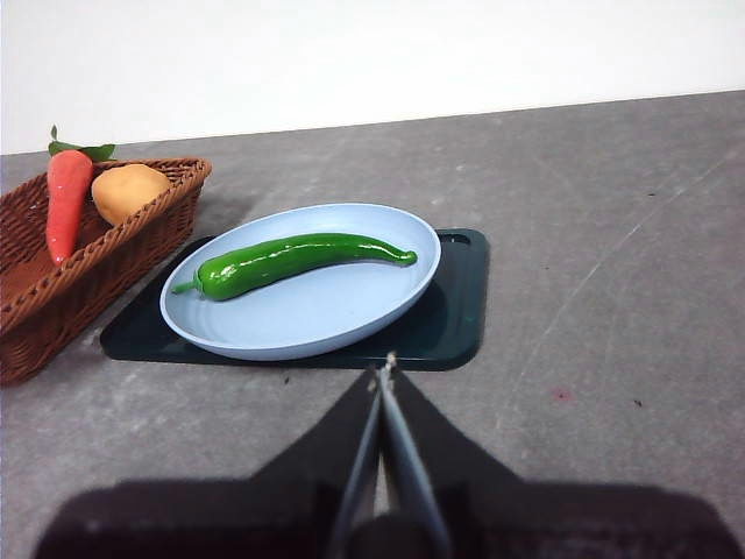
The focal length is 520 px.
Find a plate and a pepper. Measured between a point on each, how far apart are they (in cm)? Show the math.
Plate: at (316, 320), depth ≈ 35.6 cm
Pepper: at (295, 262), depth ≈ 39.6 cm
Difference across the image ≈ 4.6 cm
Depth difference = 39.6 - 35.6 = 4.0 cm
Straight-line distance = √(difference across the image² + depth difference²) = √(4.6² + 4.0²) = 6.1 cm
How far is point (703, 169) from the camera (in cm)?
46.6
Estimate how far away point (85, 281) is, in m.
0.371
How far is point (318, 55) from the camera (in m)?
0.700
